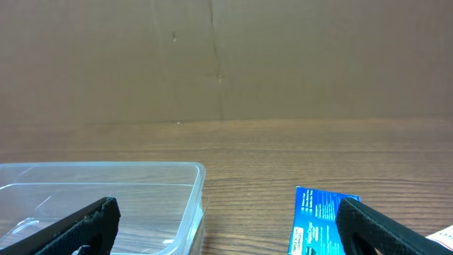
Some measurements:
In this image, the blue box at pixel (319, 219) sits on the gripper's right.
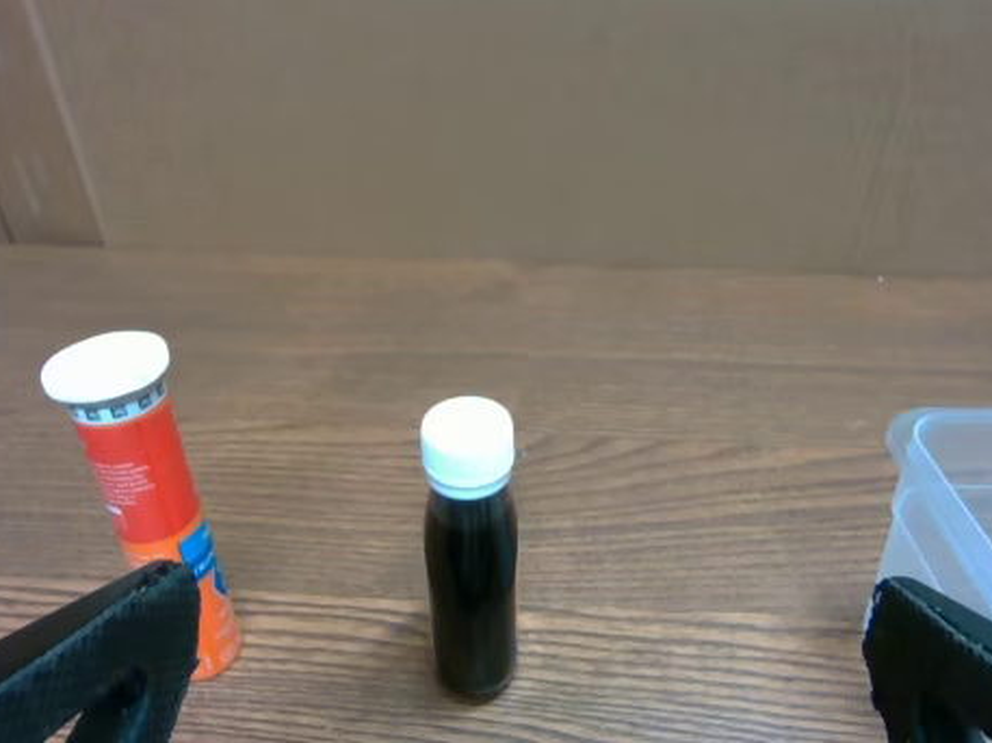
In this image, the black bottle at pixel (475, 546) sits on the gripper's left.
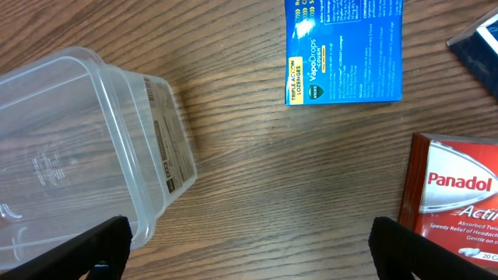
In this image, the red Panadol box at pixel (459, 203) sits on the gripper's right.
